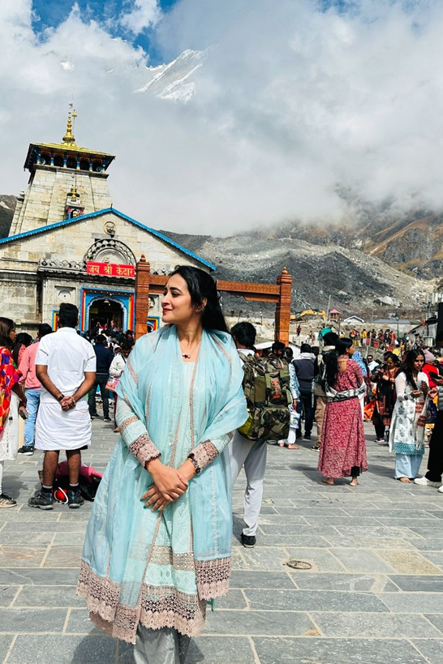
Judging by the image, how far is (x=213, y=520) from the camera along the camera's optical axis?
2503 millimetres

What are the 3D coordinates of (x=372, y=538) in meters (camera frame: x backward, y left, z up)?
(-5.19, -1.29, -1.77)

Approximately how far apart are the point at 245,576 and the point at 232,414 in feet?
6.77

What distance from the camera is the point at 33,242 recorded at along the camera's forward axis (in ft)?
89.5

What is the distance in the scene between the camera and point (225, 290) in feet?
50.6

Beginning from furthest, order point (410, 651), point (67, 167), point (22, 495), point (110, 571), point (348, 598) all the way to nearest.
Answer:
1. point (67, 167)
2. point (22, 495)
3. point (348, 598)
4. point (410, 651)
5. point (110, 571)

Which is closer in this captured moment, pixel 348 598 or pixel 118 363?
pixel 348 598

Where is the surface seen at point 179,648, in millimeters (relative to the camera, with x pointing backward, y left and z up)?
(-2514, 173, -1309)

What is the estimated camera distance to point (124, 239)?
2812 cm

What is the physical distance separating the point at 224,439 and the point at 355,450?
200 inches

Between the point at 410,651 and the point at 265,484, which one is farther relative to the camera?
the point at 265,484

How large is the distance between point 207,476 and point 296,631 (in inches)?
55.9

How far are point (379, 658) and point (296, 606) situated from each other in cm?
69

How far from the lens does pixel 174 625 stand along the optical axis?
2.40m

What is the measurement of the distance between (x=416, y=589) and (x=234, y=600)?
1.28 m

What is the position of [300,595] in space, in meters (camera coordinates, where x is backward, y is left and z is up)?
(-3.89, -0.51, -1.69)

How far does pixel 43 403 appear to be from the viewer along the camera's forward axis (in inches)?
221

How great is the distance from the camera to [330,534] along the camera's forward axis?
526cm

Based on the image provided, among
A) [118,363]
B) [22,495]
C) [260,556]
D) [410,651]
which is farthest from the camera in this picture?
[118,363]

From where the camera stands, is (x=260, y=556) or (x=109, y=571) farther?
(x=260, y=556)

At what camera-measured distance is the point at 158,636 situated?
2.42 m

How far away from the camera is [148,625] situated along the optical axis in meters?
2.37

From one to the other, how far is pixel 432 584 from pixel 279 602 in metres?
1.20
